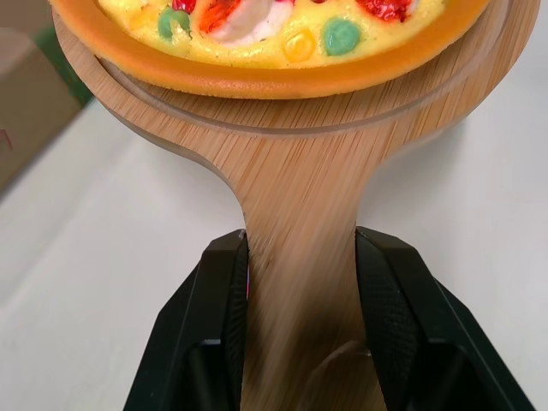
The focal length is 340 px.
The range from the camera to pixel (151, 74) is 10 centimetres.
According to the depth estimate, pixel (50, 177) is 20 centimetres from the camera.
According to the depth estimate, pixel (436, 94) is 11 centimetres from the camera.
